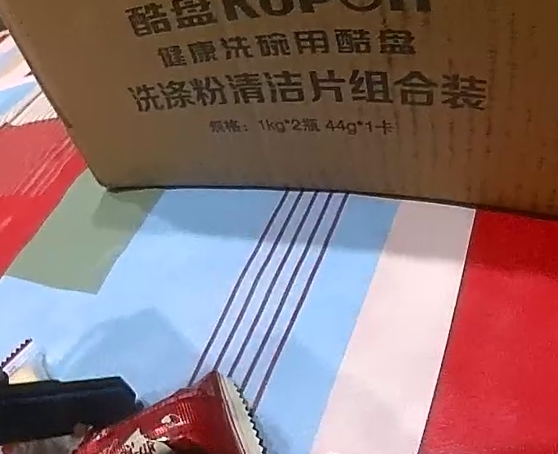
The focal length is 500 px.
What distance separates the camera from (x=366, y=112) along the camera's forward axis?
17.0 cm

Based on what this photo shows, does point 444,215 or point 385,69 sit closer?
point 385,69

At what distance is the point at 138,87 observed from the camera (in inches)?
7.63

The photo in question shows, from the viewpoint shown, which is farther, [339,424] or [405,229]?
[405,229]

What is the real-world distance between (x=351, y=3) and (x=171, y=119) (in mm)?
92

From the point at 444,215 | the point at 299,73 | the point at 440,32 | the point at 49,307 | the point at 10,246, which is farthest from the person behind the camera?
the point at 10,246

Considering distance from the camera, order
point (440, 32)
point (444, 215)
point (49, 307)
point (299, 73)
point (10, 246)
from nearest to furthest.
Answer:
point (440, 32) < point (299, 73) < point (444, 215) < point (49, 307) < point (10, 246)

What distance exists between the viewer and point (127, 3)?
6.41 inches

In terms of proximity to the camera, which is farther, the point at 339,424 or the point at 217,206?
the point at 217,206

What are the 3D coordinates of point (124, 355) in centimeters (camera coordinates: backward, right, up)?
(-17.8, -5.8, -4.5)

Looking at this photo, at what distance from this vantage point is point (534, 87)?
0.452ft

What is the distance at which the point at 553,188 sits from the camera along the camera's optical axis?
0.533 ft

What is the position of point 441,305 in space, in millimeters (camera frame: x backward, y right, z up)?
(-159, 53, -25)

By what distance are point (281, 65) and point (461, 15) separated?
0.06 metres

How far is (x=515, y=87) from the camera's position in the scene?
141 millimetres

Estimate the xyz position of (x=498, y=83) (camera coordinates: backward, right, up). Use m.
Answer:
(-0.142, 0.065, 0.048)

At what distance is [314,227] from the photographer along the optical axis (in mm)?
198

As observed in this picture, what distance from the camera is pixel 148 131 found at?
0.698 feet

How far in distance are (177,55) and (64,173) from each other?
150mm

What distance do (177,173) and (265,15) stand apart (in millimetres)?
97

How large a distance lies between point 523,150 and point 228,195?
125mm

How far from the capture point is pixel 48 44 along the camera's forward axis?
0.19 metres

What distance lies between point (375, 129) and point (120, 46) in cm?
10.0
